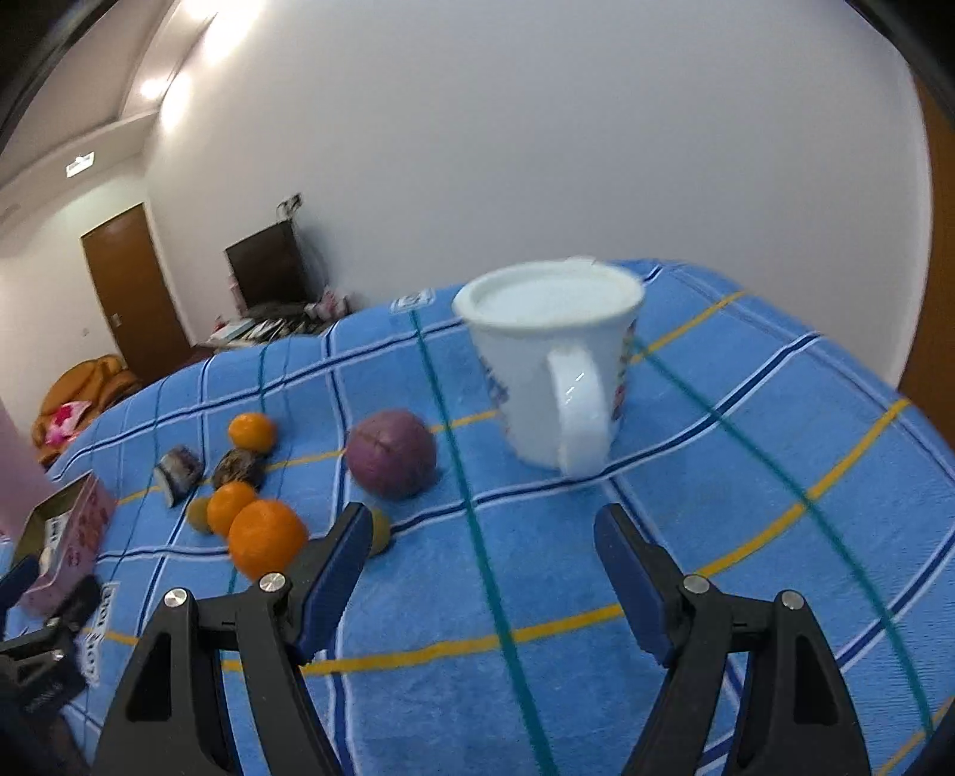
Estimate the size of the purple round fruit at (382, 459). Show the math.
Physical size ~ 4.9 cm
Endpoints: (352, 476), (431, 434)
Apparent size = sqrt((431 - 352)**2 + (476 - 434)**2) = 89 px
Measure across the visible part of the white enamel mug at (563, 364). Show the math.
Physical size ~ 7.7 cm
Endpoints: (475, 348), (625, 376)
Apparent size = sqrt((625 - 475)**2 + (376 - 348)**2) = 153 px
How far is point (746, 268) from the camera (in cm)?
78.5
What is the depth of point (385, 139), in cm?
105.6
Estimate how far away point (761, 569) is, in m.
0.119
